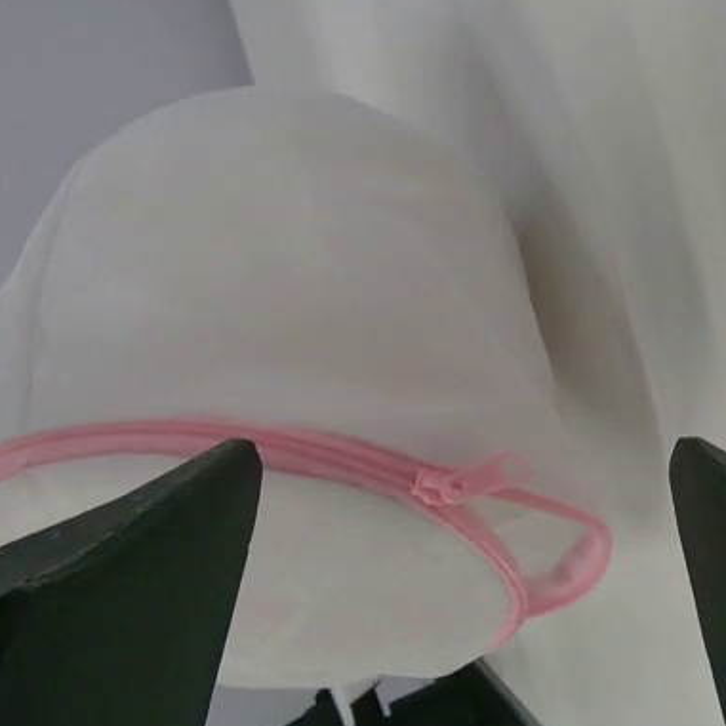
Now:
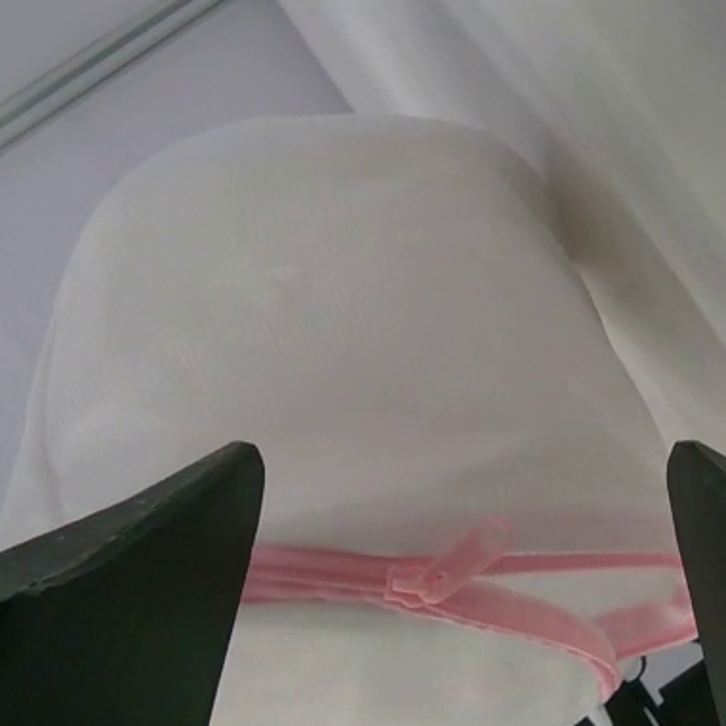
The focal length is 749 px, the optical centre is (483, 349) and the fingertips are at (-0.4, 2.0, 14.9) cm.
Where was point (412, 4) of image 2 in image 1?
[448, 44]
